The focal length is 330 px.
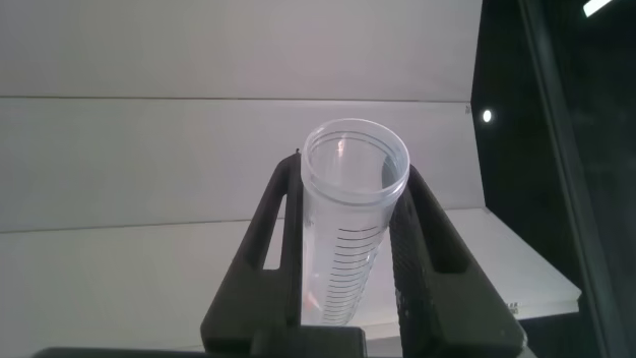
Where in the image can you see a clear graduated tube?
(352, 215)

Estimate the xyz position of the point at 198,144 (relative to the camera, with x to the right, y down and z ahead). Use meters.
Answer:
(-0.371, -0.106, 1.023)

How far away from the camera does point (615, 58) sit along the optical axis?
212.6cm

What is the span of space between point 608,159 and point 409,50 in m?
1.917

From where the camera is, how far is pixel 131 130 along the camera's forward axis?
99.1 cm

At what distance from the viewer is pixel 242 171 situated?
1040mm

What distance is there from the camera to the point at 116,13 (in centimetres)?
96.2

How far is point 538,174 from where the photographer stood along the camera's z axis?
237.0 centimetres

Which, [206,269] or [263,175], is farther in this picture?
[263,175]

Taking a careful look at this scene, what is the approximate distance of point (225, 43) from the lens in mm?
1031

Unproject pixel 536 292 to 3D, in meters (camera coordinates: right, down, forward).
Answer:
(0.603, 0.312, 0.900)

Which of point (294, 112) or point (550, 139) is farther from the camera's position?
point (550, 139)

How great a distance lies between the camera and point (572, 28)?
235.3 centimetres

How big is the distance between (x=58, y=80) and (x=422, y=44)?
1.145 metres

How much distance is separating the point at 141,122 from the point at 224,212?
37.1 cm

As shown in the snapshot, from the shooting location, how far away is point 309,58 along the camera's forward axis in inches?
42.47

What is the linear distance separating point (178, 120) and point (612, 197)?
8.383 feet

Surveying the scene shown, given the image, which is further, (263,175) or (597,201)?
(597,201)
